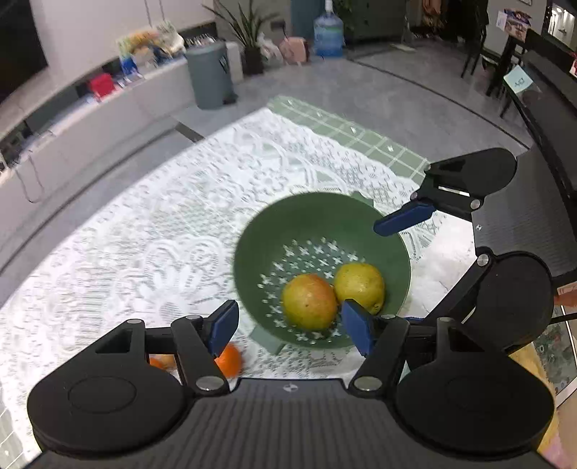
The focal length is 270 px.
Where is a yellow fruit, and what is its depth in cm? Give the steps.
Location: (309, 302)
Opposite edges: (309, 274), (309, 329)
Size in pixels = 329 − 274 = 55 px
Actual size ≈ 6.2 cm
Depth = focal length × actual size / size in pixels = 270 × 6.2 / 55 = 30.4 cm
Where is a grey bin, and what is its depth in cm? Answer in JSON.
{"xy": [209, 69], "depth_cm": 125.9}
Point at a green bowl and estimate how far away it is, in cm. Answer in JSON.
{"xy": [313, 232], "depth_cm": 37.8}
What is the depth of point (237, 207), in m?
0.437
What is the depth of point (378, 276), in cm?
29.2
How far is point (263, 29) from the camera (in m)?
1.739
